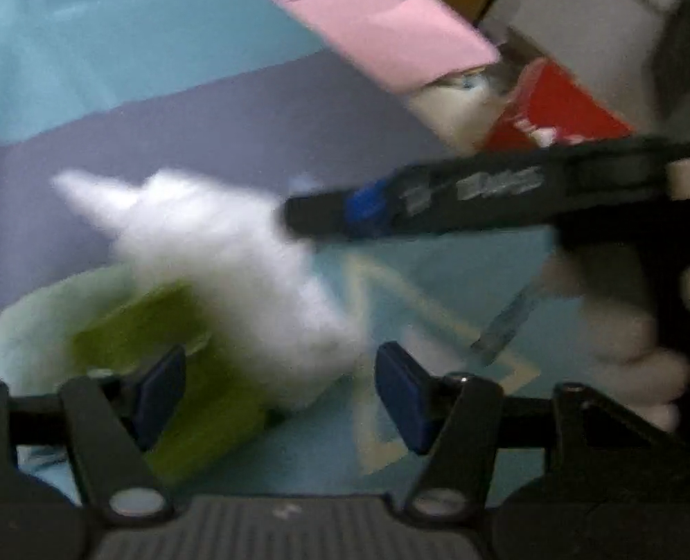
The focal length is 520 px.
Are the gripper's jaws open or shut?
Open
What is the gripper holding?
The gripper isn't holding anything.
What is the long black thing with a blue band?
It is a black stick-like device with pale lettering, held in a hand.
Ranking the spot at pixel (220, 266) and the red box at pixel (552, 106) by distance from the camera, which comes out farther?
The red box.
